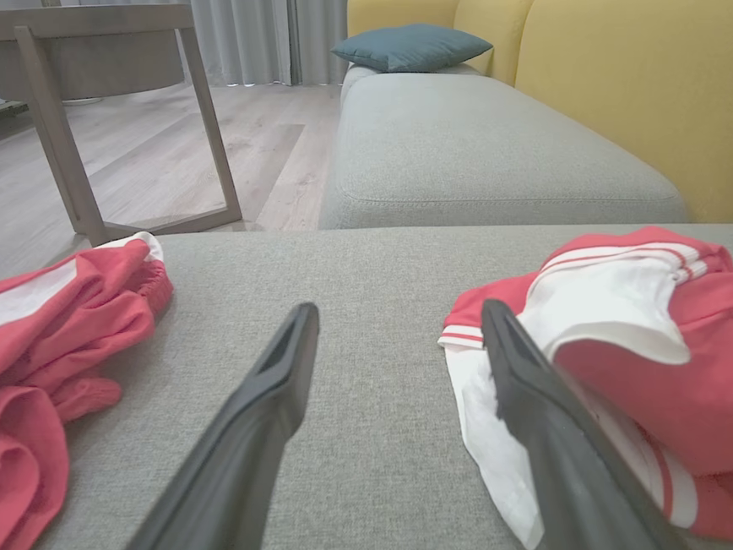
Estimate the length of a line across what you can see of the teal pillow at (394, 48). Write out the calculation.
Physical size ≈ 65.3 cm
Endpoints: (333, 48), (491, 48)
Apparent size = 491 − 333 = 158 px
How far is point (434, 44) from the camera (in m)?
1.56
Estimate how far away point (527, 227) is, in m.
0.43
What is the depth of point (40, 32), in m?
0.66
